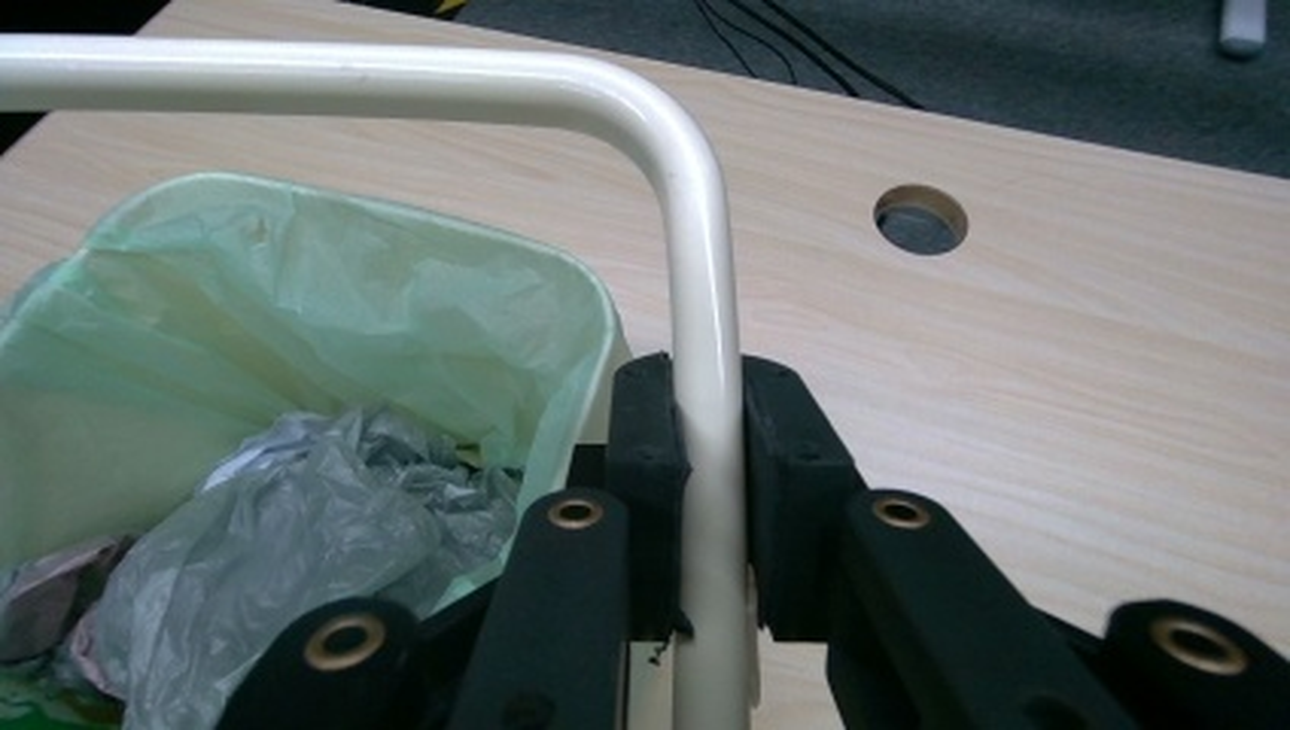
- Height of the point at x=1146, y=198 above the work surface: 0.0 inches
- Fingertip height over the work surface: 7.2 inches
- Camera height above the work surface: 11.2 inches
